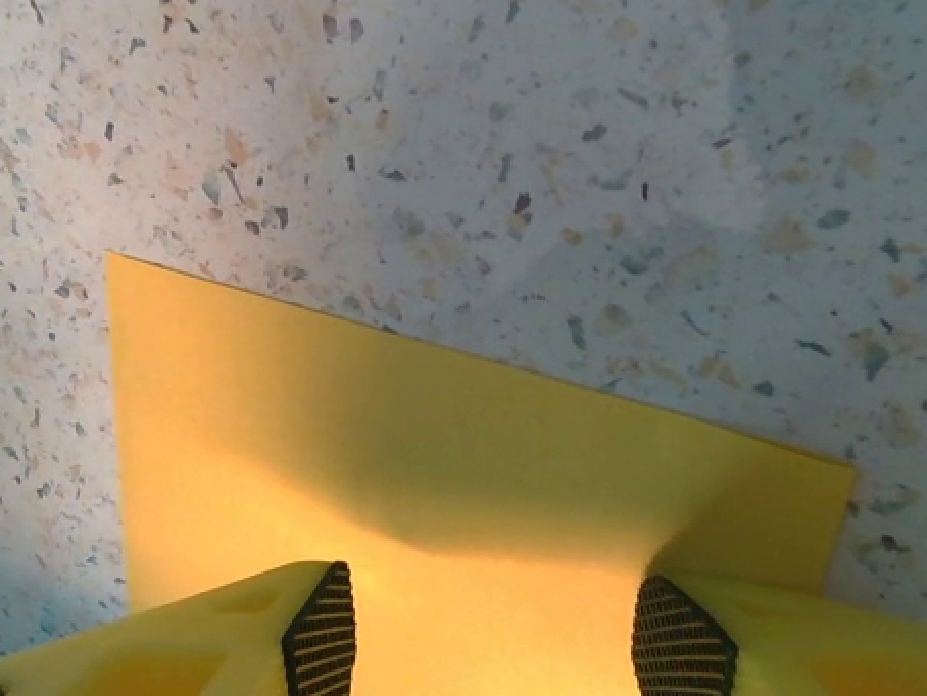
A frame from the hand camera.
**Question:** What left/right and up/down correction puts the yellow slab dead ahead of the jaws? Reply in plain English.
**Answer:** Jog 0.1 centimetres left and 0.9 centimetres up.

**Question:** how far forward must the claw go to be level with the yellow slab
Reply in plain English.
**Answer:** Estimated 0.6 centimetres.

